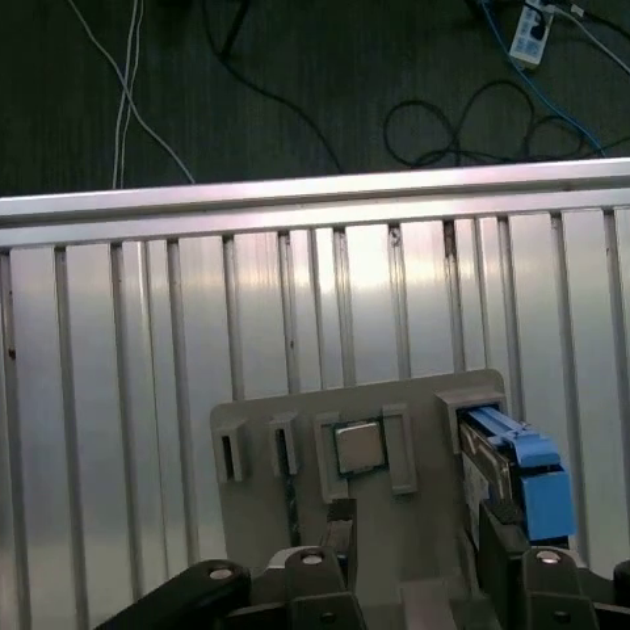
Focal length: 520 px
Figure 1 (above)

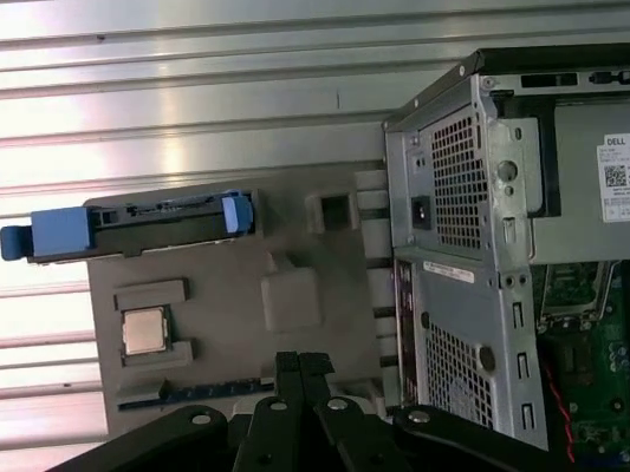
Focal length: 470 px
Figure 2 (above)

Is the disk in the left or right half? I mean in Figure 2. left
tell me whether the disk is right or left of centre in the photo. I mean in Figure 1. right
